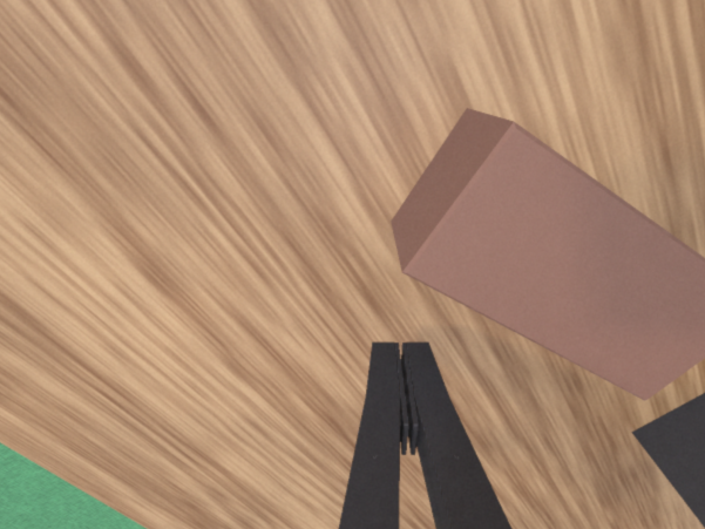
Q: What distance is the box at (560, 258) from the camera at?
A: 7.5 centimeters
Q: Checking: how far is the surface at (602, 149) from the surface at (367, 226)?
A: 6.9 centimeters
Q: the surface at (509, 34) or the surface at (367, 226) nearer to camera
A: The surface at (509, 34)
